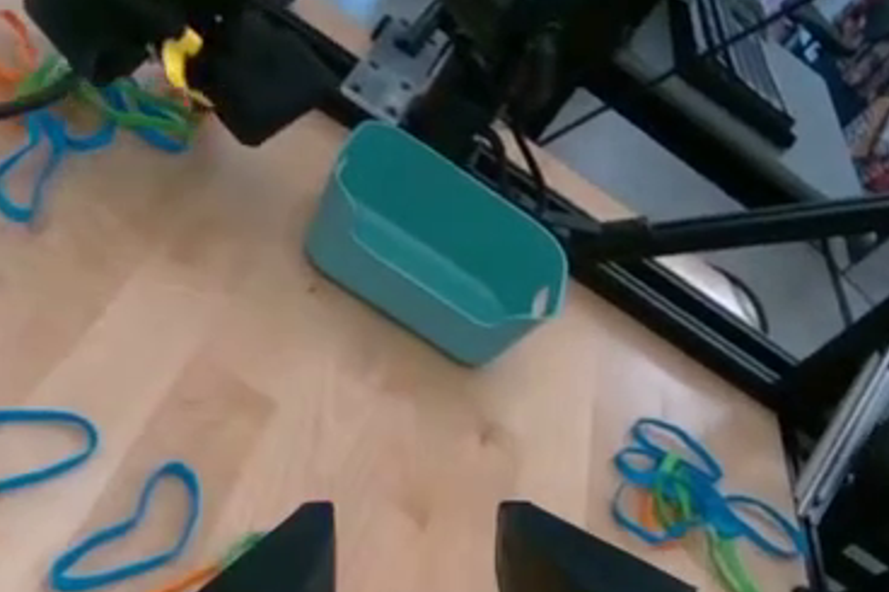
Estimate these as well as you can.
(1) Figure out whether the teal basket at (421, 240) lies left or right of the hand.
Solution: right
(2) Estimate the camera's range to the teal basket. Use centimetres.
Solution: ~52.4 cm
